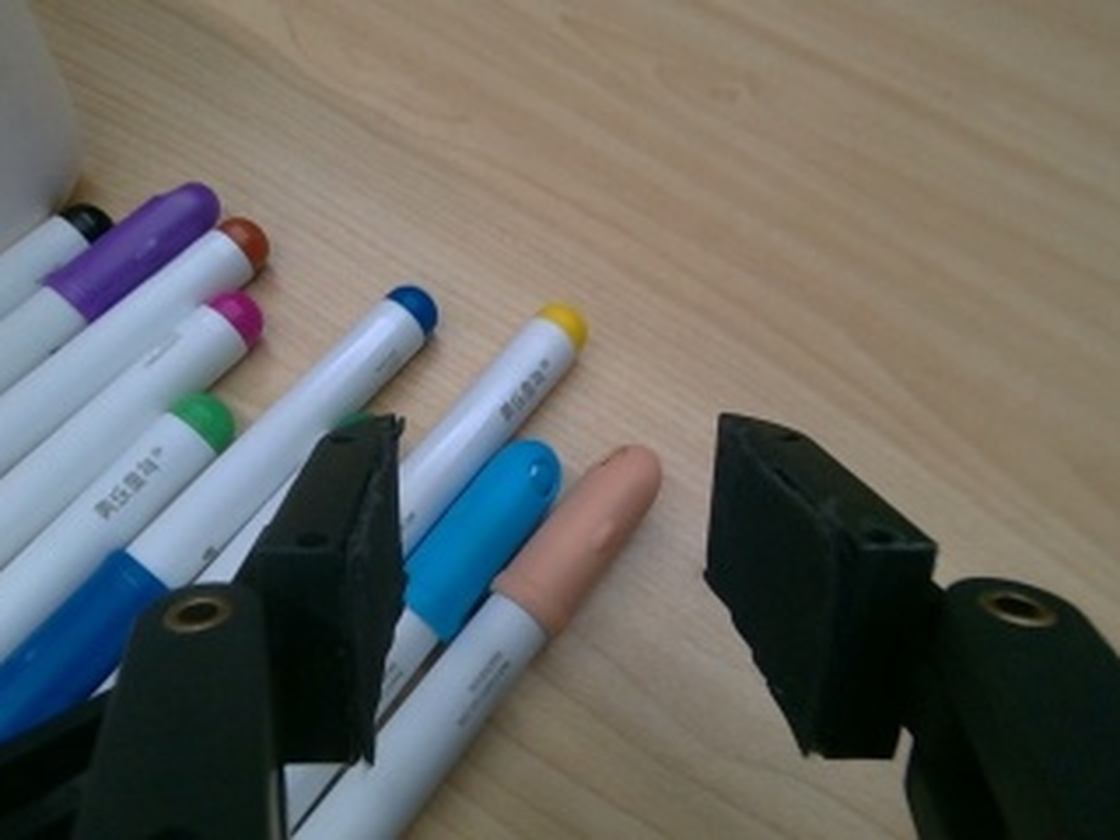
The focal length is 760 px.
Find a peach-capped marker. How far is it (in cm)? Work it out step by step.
Position in the image: (575, 523)
Opposite edges: (461, 634), (516, 677)
Size in the image = √((516 - 461)² + (677 - 634)²) = 70 px
Real size ≈ 1.4 cm
Depth = focal length × real size / size in the image = 760 × 1.4 / 70 = 15.2 cm
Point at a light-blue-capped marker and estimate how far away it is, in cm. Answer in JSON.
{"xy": [488, 526], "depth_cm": 15.9}
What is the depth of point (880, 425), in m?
0.193
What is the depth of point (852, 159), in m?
0.236
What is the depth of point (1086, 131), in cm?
24.8
